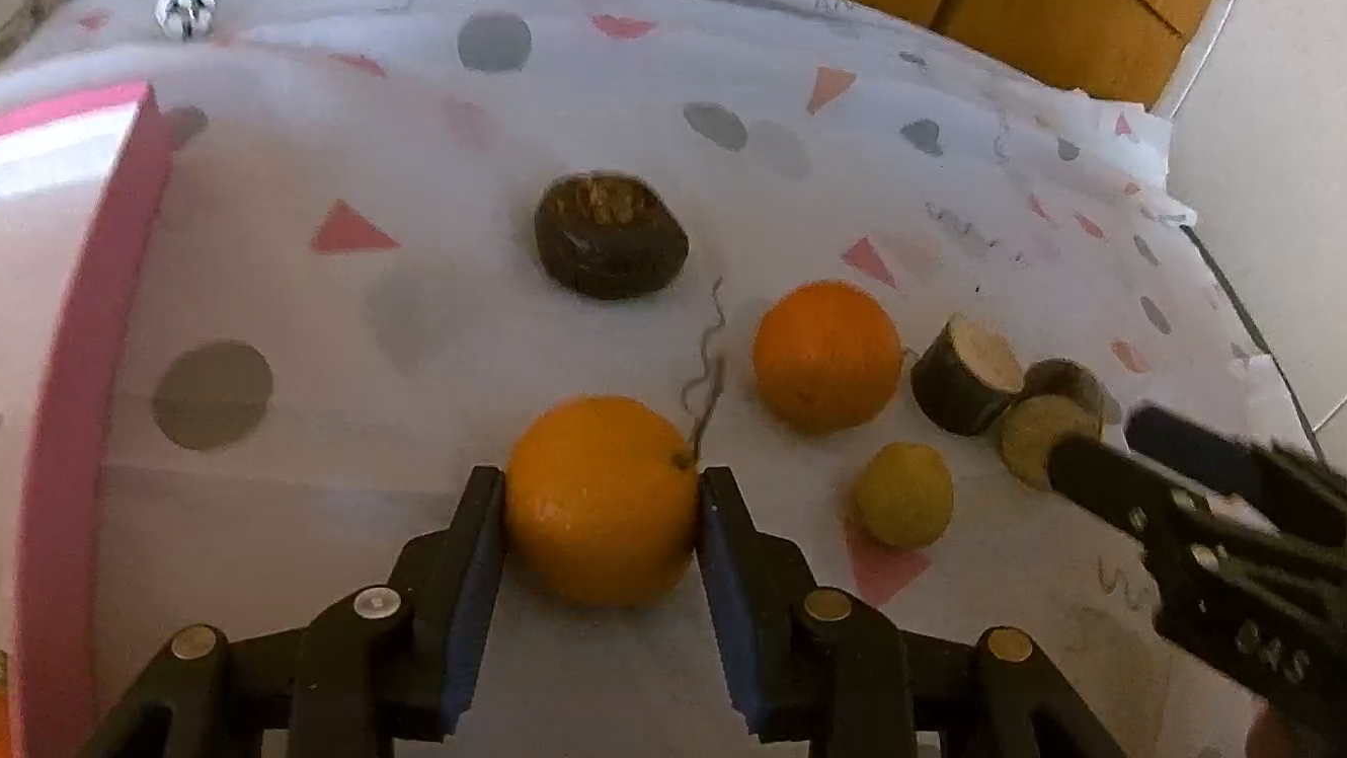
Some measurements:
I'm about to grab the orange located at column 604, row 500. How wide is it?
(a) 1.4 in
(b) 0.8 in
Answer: (a)
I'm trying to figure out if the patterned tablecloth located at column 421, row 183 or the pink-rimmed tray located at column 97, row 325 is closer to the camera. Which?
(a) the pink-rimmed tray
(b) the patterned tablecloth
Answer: (a)
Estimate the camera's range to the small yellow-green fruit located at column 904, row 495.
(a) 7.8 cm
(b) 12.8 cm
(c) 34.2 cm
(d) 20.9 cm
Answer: (b)
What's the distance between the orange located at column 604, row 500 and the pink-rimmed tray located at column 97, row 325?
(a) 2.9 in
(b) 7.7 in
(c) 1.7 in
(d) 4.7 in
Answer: (d)
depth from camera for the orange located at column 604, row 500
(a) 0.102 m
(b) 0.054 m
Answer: (a)
